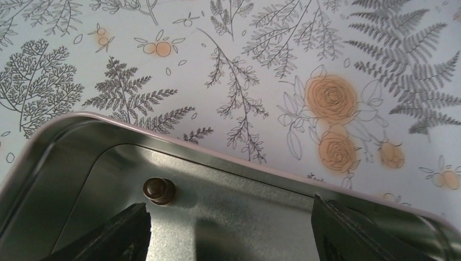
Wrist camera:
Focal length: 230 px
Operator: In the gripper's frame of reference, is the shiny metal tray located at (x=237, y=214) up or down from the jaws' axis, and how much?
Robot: It's 3.4 cm down.
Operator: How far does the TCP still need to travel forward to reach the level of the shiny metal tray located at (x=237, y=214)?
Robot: Looks like 3.5 cm.
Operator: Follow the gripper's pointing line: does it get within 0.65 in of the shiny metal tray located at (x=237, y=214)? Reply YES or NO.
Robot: NO
